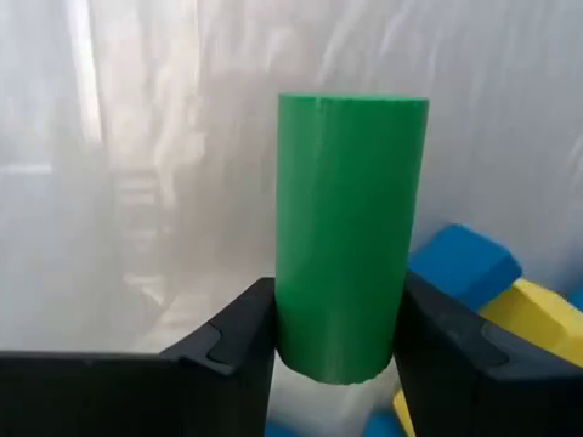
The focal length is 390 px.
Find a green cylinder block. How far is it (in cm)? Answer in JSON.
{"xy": [351, 231], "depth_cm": 7.2}
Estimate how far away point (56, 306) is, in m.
0.12
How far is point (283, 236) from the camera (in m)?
0.08
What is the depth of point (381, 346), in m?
0.08
